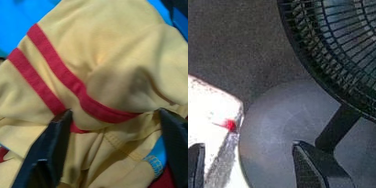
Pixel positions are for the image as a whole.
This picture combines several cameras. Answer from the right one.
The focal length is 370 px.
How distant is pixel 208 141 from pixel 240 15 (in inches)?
18.68

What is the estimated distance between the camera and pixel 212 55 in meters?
0.826

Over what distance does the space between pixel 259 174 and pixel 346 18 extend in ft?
1.325

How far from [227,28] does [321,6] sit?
0.497m

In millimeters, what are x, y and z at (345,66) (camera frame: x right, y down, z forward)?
(68, -30, 431)

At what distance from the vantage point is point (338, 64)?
43.1cm

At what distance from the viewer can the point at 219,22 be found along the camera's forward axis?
2.855 ft

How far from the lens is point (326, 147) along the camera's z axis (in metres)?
0.726

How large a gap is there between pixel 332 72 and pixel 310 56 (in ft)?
0.100

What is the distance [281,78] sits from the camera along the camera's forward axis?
82.7cm

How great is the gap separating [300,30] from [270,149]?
37.0 centimetres

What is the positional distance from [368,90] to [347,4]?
0.332 feet

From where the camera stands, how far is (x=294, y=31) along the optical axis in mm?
420

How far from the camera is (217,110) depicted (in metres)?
0.515

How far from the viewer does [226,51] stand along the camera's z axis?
837 mm

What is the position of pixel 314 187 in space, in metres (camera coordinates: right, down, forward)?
(0.008, 0.023, 0.092)

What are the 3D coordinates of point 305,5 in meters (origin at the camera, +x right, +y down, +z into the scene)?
(0.023, -0.093, 0.403)

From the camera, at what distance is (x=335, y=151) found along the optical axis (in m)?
0.743
